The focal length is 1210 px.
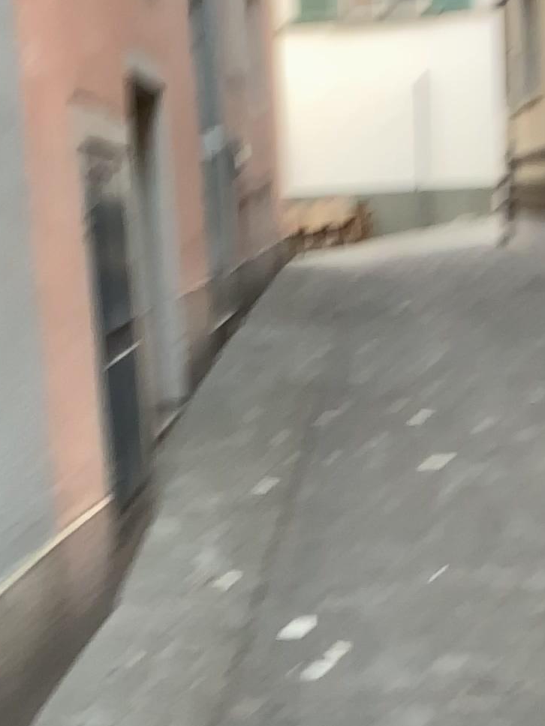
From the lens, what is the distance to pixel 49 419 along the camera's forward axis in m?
3.12

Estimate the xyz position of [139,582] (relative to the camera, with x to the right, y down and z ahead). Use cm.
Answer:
(-42, 69, 379)

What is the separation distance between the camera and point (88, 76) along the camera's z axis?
377 cm

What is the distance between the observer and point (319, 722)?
2.90 metres

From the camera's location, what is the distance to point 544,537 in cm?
404

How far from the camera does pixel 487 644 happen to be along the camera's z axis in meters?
3.26

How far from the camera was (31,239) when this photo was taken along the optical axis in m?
3.05

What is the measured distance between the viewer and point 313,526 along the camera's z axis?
4.36 metres

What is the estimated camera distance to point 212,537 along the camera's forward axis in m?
4.24

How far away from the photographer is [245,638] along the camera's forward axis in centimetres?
341
